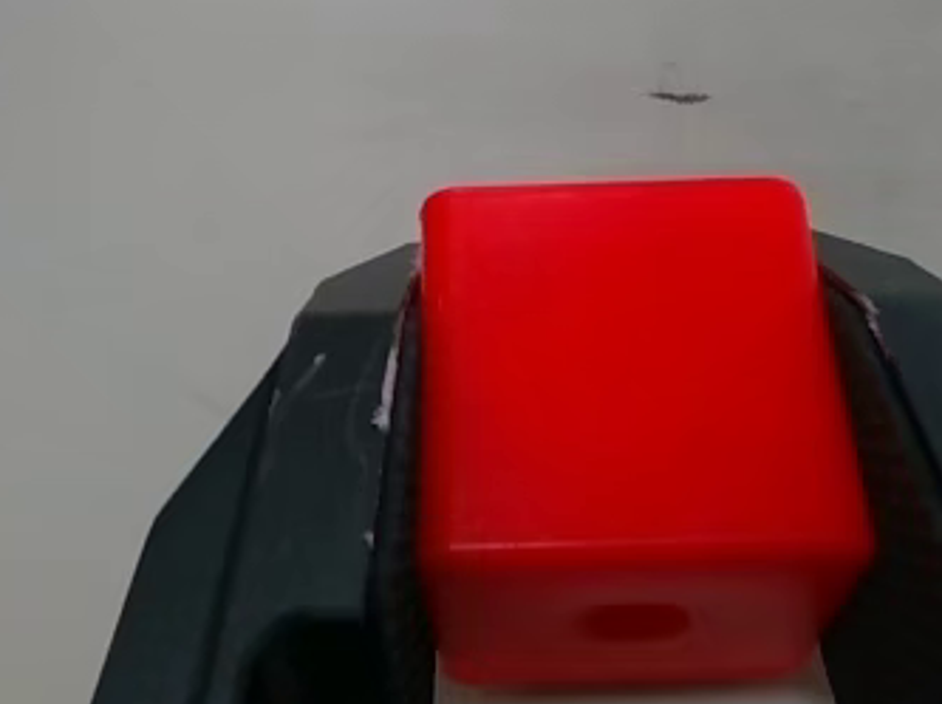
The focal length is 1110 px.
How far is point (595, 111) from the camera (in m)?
0.12
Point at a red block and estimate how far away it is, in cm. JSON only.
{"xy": [643, 507], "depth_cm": 7.0}
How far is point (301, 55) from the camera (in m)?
0.13
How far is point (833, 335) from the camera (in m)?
0.08
